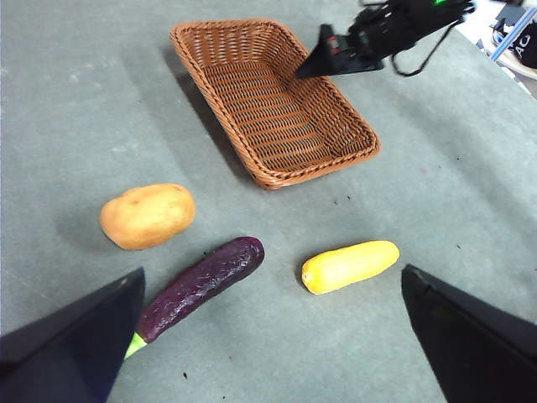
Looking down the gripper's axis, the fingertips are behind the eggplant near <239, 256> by 8.7 inches.
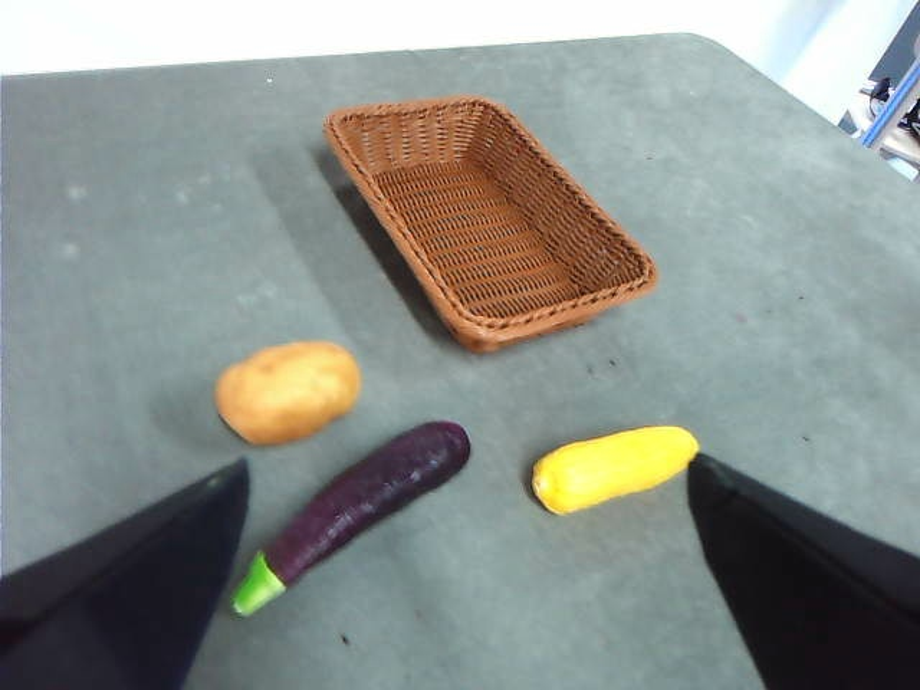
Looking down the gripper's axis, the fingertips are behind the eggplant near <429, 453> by 9.6 inches.
